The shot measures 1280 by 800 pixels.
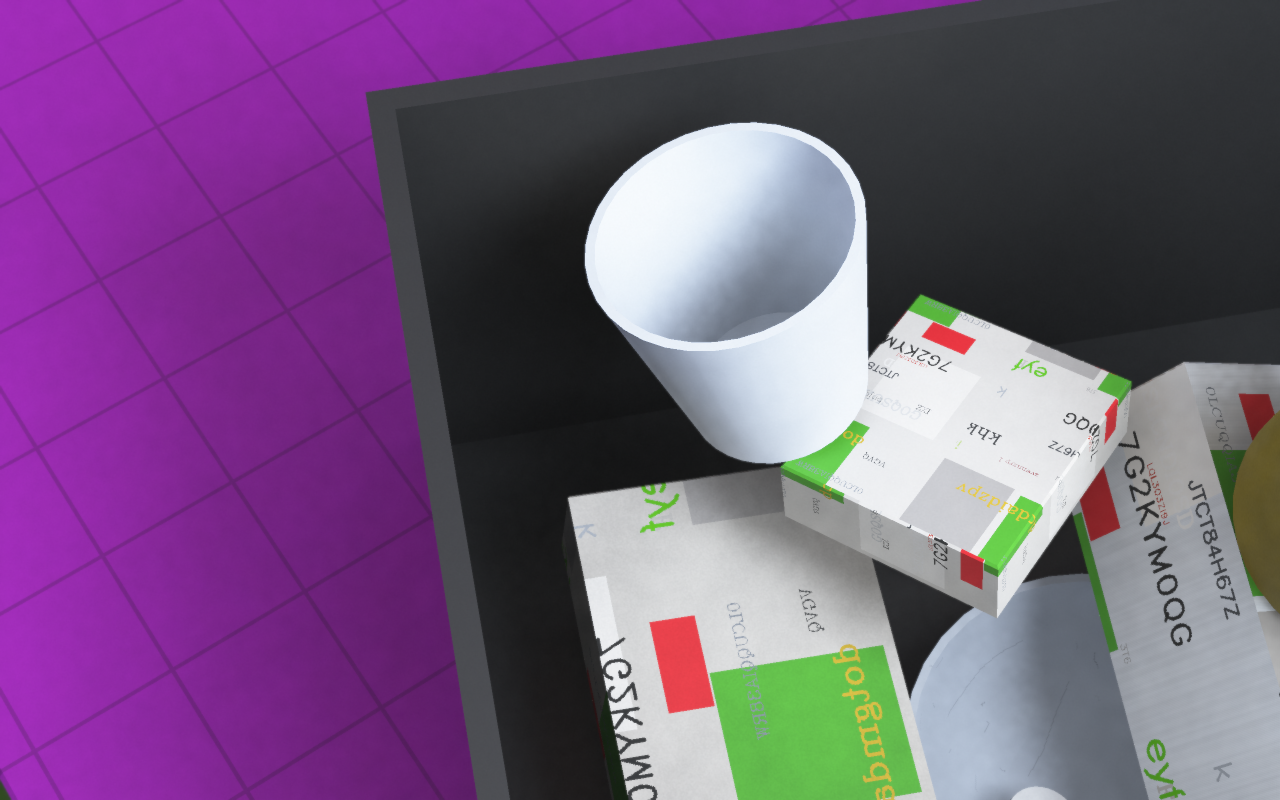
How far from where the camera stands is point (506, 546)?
0.804 meters

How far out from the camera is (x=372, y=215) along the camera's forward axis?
2.899 ft

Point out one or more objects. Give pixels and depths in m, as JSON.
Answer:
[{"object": "cup", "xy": [737, 273], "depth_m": 0.672}]

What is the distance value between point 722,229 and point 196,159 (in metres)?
0.327

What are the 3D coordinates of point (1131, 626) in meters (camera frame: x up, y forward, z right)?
(-0.074, 0.679, 0.160)

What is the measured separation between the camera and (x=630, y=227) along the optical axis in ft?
2.090

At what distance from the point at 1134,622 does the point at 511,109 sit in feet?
0.852

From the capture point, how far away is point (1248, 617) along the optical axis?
63.8 centimetres

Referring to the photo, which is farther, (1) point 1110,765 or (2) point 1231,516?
(1) point 1110,765

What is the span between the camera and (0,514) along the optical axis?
814 millimetres

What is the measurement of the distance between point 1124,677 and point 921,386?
0.384 ft

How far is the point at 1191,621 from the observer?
65.7 cm

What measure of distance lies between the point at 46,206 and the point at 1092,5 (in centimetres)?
45.7

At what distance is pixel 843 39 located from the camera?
2.135 ft

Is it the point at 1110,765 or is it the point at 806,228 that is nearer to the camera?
the point at 806,228

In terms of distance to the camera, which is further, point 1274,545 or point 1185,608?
point 1185,608

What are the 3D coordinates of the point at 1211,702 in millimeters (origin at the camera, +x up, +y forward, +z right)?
(-94, 650, 178)

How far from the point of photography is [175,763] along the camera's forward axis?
764 millimetres
